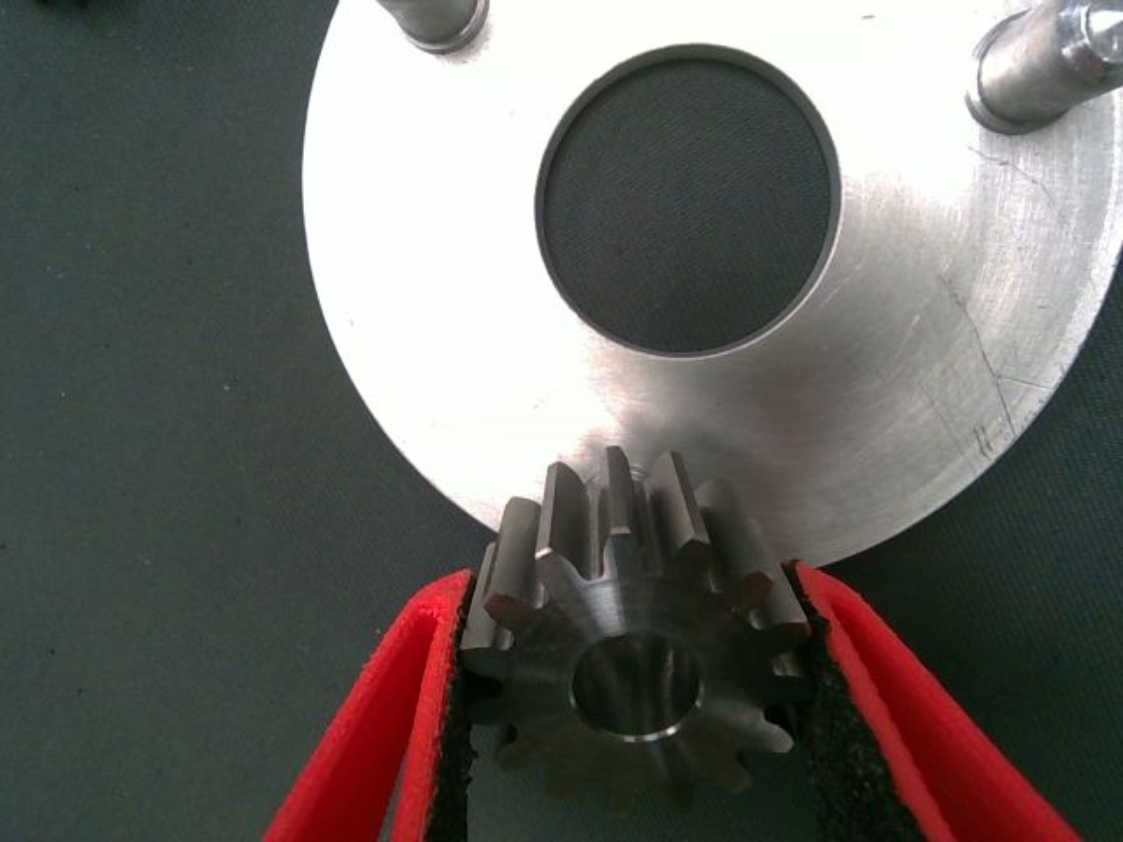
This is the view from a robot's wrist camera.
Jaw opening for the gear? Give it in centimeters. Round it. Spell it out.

four centimetres

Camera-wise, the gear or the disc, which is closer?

the gear

